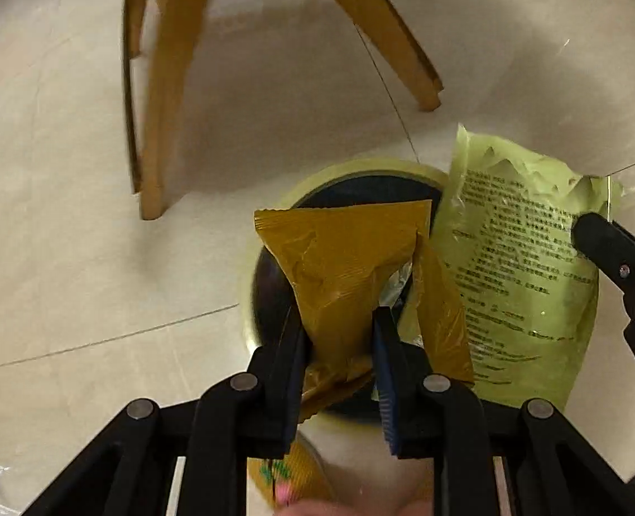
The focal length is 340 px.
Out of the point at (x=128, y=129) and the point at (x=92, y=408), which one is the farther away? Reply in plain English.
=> It's the point at (x=92, y=408).
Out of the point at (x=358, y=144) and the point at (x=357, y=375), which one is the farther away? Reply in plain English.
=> It's the point at (x=358, y=144).
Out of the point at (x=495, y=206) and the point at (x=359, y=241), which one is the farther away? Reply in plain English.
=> It's the point at (x=495, y=206).
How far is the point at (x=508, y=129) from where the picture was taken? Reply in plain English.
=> The point at (x=508, y=129) sits about 52.0 cm away.
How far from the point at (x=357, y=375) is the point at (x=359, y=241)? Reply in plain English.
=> roughly 4.7 cm
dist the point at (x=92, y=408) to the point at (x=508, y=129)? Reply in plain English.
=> Best guess: 91.7 cm.
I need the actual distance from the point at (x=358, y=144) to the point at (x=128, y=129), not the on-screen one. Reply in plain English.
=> ~34.8 cm
